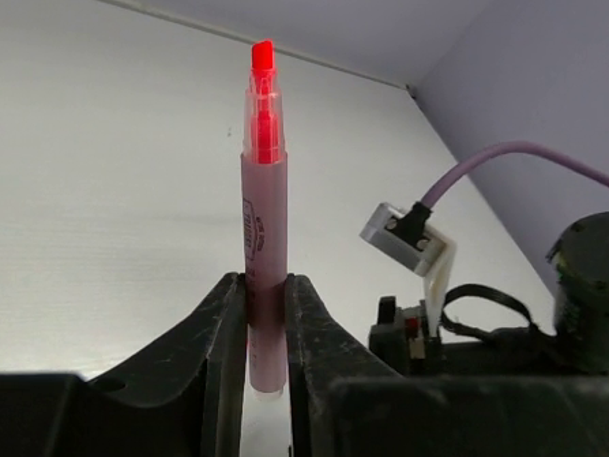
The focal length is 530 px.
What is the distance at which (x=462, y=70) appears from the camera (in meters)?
0.950

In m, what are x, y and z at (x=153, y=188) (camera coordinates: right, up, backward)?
(-0.128, 0.033, -0.447)

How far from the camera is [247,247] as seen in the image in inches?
5.28

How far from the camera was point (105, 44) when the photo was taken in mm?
535

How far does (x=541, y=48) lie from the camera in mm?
843

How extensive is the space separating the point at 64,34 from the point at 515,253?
636 millimetres

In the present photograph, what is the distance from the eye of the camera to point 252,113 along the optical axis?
11.6 centimetres

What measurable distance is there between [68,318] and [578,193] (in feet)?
2.403

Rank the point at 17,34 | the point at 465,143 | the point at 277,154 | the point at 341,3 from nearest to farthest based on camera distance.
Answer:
the point at 277,154 → the point at 17,34 → the point at 341,3 → the point at 465,143

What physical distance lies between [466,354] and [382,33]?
722 millimetres

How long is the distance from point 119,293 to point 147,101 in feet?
0.746

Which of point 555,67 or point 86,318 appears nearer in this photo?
point 86,318

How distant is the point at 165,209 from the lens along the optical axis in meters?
0.441

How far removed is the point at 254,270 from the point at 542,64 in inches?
33.34

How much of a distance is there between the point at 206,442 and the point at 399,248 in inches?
8.34

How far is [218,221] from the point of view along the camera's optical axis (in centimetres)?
46.7

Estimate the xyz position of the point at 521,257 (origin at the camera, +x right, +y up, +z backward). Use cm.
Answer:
(31.0, -4.1, -77.2)

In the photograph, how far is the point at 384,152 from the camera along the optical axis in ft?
2.419

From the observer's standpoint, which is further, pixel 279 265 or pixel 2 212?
pixel 2 212

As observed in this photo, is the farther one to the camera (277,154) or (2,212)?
(2,212)

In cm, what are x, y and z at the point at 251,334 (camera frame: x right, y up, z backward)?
(-1.4, -2.9, -14.4)

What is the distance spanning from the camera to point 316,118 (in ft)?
2.258

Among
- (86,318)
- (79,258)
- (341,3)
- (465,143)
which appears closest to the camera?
(86,318)
